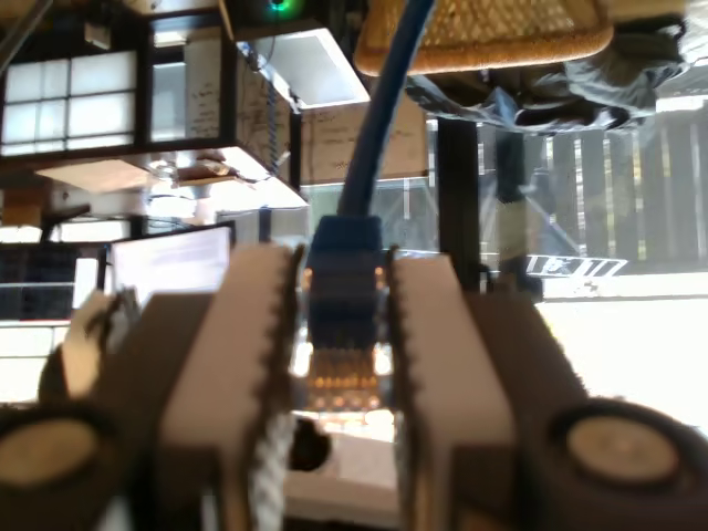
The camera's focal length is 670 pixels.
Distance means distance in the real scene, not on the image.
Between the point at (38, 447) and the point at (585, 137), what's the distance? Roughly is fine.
10 feet
